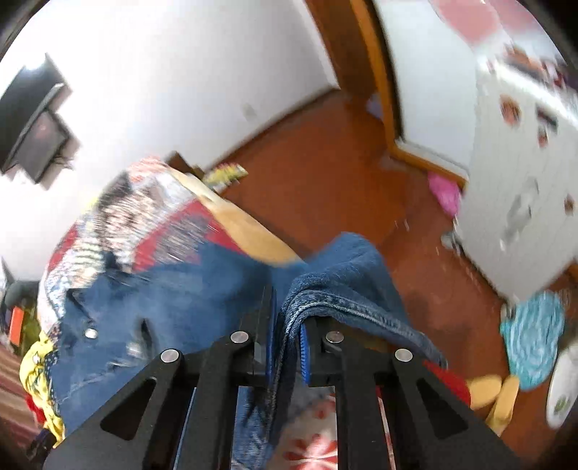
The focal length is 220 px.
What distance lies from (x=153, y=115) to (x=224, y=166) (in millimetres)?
605

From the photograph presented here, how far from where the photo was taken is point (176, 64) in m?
0.919

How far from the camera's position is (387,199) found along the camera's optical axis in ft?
2.723

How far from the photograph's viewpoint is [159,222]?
1.386 ft

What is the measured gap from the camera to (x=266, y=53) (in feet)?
3.848

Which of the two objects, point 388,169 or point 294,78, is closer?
point 388,169

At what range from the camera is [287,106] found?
60.38 inches

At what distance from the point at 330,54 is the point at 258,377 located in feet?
6.489

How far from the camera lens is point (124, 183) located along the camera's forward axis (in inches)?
24.06

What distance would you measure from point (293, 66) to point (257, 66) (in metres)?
0.314

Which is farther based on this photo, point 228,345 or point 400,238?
point 400,238

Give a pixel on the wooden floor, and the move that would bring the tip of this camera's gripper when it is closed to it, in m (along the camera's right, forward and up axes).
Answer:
(343,173), offset (0.289, 0.875, 0.347)

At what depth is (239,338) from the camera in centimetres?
7.6

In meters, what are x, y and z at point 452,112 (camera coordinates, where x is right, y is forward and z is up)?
(0.595, 0.513, 0.443)

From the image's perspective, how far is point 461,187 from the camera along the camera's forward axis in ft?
2.152

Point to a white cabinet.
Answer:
[523,180]

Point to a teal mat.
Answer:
(531, 336)

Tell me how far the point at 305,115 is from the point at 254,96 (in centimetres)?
40.8

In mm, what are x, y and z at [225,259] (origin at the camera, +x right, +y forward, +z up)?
(-62, 238, -22)

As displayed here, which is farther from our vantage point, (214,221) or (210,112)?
(210,112)
